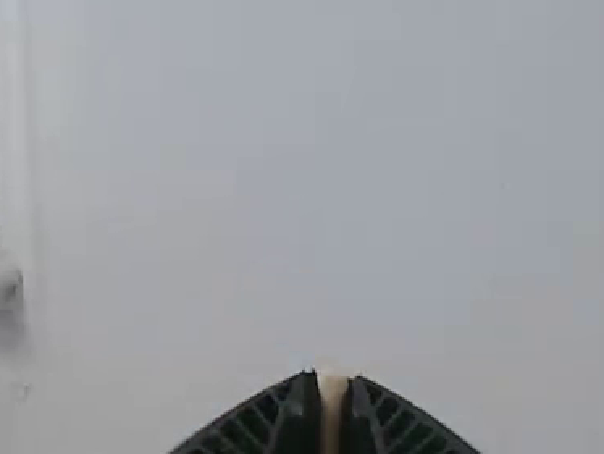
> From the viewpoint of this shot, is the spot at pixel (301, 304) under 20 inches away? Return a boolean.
true
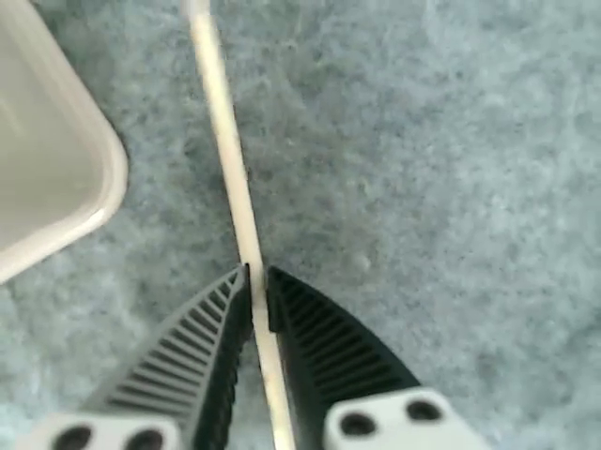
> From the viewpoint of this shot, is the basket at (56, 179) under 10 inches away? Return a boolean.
true
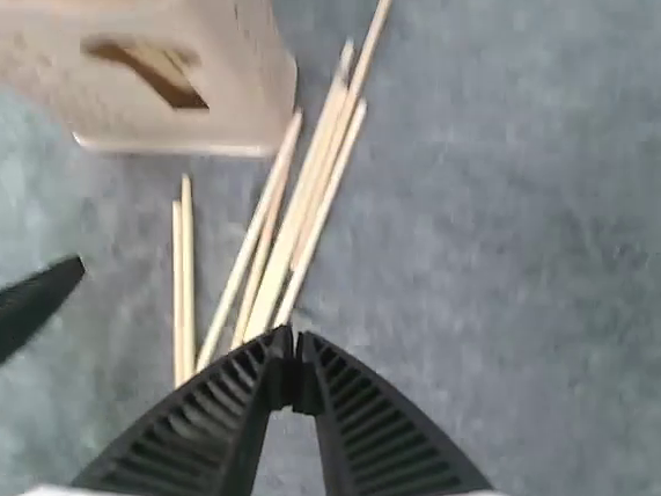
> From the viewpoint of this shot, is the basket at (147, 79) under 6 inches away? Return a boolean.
false
